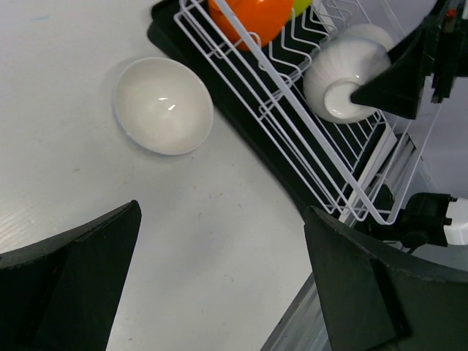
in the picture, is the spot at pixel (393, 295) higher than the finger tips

No.

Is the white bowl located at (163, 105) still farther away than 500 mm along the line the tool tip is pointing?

No.

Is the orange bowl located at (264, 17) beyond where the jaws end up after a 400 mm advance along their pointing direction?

No.

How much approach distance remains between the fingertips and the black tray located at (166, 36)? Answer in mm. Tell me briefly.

285 mm.

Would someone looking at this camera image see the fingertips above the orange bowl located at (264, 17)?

No.

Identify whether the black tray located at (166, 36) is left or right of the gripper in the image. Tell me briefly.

Should be left.

